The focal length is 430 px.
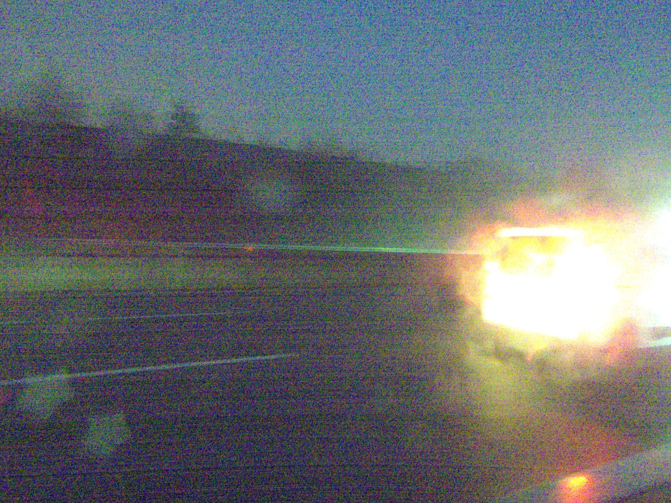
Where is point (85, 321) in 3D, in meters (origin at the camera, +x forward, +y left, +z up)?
(7.63, 4.29, -1.16)

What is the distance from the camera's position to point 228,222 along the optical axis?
41.4m

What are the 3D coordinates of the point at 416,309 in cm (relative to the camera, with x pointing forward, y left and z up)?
(504, -97, -67)

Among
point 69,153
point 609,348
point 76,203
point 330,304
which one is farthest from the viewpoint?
point 69,153

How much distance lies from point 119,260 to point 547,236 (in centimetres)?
1211

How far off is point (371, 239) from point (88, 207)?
26.4 metres

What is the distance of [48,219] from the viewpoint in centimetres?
3698

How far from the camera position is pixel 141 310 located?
885cm

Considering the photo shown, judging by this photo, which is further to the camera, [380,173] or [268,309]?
[380,173]

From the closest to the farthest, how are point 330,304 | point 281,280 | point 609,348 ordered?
1. point 609,348
2. point 330,304
3. point 281,280

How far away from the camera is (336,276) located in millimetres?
15821

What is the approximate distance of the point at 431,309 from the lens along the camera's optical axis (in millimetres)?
4859

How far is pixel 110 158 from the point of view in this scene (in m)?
44.8

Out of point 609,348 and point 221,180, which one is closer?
point 609,348

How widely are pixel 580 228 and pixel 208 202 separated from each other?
38792mm

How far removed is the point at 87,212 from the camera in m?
37.4

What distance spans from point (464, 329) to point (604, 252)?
2.22 metres

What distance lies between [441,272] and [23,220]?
136 ft

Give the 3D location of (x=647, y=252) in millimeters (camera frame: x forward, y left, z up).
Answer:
(5416, -4142, -11)

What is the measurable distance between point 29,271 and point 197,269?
14.1 feet

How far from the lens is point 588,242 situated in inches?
196

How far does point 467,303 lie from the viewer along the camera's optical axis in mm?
4382
